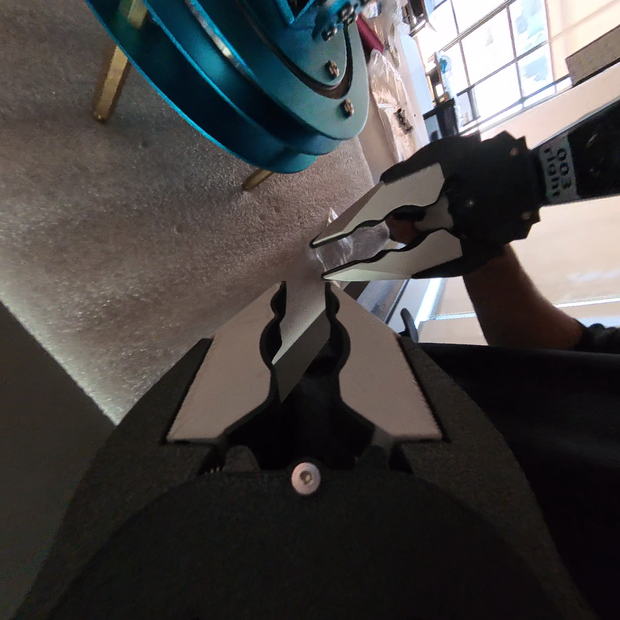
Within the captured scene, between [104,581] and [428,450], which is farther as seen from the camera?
[428,450]

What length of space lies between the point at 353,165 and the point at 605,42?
8.818 feet

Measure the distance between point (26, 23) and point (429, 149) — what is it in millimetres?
199

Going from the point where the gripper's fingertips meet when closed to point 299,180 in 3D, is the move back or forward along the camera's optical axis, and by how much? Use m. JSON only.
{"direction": "forward", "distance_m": 0.045}

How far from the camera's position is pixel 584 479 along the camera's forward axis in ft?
0.52

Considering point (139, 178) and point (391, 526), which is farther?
point (139, 178)

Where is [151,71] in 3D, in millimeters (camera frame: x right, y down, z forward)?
(-47, -71, 78)

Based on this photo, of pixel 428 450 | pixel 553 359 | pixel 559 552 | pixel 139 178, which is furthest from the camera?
pixel 553 359

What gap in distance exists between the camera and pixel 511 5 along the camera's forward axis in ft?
13.00

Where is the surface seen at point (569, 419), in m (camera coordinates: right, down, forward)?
(0.188, 0.080, 0.189)

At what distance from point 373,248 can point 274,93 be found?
214 mm

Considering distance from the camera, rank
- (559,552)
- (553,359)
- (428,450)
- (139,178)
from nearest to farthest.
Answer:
(428,450)
(139,178)
(559,552)
(553,359)

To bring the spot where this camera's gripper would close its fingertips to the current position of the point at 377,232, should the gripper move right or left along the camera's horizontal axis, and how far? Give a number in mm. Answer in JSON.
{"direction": "right", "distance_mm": 76}

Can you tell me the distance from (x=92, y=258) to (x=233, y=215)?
0.07 m

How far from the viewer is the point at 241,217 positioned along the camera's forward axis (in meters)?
0.15

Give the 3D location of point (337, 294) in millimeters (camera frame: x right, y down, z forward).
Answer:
(13, -7, 121)

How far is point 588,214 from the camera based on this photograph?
275.3 centimetres

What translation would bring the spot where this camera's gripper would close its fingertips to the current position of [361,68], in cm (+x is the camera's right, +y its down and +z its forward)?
(2.6, -10.6, -2.2)

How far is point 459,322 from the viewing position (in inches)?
86.97

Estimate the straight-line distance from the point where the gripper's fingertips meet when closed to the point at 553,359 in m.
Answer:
0.23

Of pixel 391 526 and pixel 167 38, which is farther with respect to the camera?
pixel 167 38

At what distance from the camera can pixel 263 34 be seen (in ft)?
0.26

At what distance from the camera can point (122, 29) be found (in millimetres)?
73

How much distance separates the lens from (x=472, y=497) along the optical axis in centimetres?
5.2

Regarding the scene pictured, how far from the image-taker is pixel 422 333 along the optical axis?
2.31m

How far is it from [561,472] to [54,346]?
273 mm
